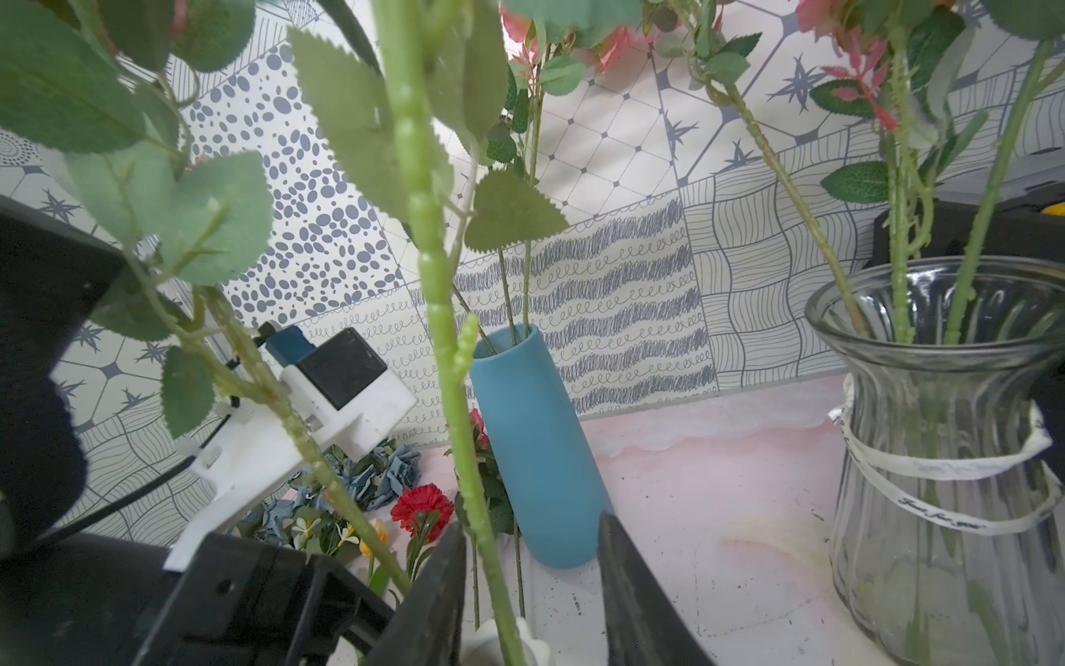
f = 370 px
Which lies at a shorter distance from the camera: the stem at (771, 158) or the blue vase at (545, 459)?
Closer: the stem
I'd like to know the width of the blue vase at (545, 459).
Something like 8.3 centimeters.
